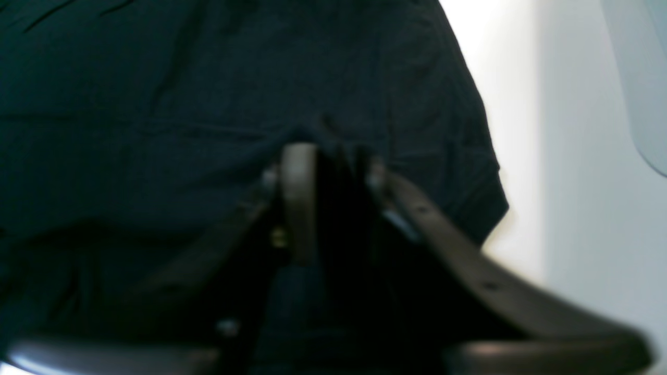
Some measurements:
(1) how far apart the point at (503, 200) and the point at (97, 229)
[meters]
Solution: 0.260 meters.
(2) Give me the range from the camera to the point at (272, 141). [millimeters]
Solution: 191 millimeters.
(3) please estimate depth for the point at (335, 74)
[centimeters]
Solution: 20.9 centimeters.
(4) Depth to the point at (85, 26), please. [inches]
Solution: 9.3 inches.
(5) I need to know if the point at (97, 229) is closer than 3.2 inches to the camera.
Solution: No.
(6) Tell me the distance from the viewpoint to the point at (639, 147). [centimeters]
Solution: 19.9 centimeters.
